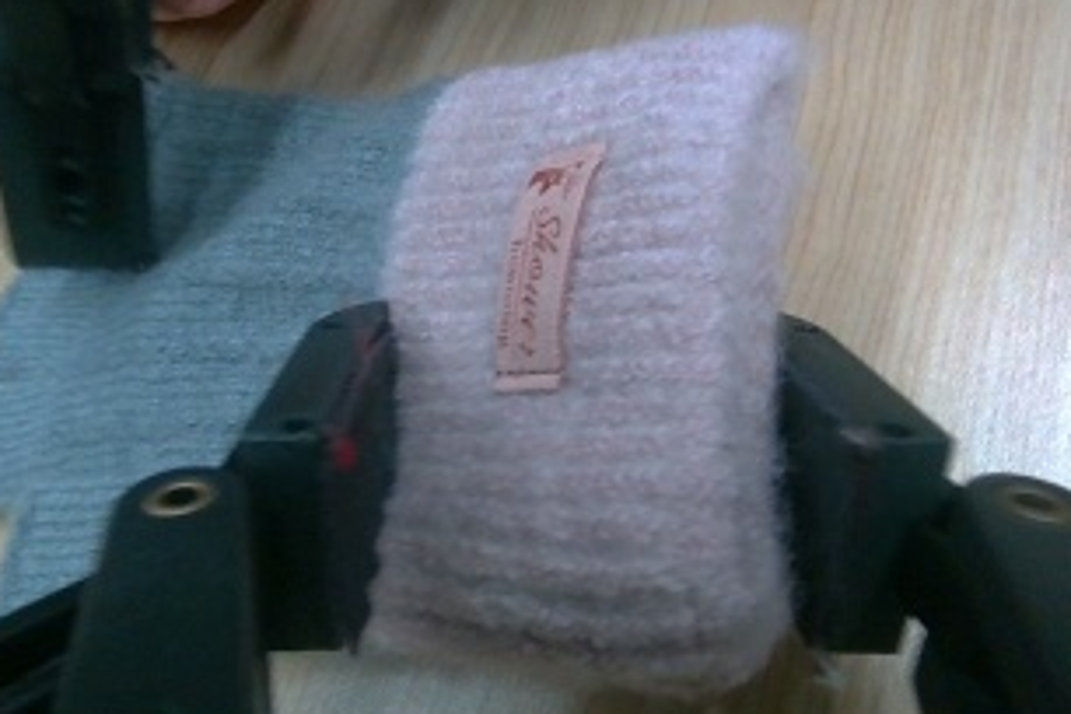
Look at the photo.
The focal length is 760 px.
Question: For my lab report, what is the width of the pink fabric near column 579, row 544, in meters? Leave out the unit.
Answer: 0.045

